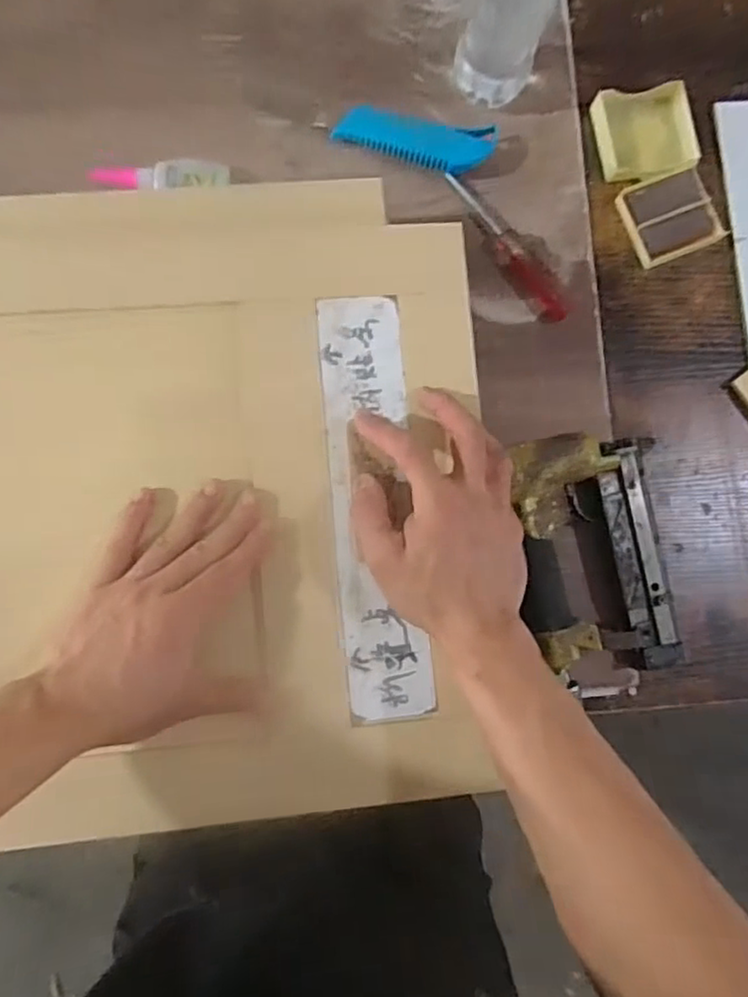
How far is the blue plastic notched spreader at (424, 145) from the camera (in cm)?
51.4
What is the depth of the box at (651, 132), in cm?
53.5
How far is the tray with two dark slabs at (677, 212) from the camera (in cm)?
53.3
